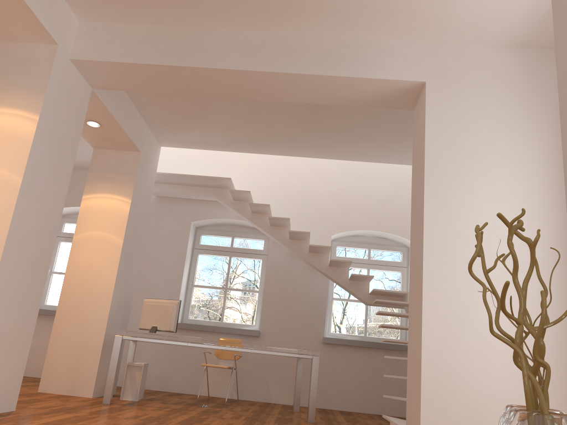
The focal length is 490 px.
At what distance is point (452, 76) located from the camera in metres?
4.19

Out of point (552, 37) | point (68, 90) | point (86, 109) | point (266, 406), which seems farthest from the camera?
point (266, 406)

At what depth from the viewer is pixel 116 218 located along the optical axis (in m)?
6.08

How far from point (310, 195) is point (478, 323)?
4748 millimetres

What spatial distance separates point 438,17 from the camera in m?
3.99

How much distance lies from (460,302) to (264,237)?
4904 mm

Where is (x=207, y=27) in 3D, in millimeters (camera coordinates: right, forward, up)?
(-685, 4418, 1662)

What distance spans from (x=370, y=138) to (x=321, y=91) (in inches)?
74.2

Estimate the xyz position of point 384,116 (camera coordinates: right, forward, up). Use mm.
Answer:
(1159, 5632, 1102)

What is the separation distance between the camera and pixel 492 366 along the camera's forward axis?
3.50 meters

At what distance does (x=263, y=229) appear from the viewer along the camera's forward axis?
7.26 meters

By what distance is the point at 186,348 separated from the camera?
7453mm

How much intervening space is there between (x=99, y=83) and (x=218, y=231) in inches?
156

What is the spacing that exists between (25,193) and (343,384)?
5171mm

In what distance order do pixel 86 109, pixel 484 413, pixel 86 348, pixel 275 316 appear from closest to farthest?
1. pixel 484 413
2. pixel 86 109
3. pixel 86 348
4. pixel 275 316

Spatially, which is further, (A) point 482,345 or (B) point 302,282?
(B) point 302,282

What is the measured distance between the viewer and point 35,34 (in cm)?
408

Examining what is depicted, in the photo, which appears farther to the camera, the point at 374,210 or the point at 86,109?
the point at 374,210

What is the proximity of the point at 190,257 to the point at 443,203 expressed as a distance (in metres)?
5.21

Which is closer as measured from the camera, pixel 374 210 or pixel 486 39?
pixel 486 39

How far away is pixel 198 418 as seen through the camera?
4.68 meters

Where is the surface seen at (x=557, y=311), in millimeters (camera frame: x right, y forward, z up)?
(2001, 3589, -722)

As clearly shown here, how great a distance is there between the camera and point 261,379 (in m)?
7.28
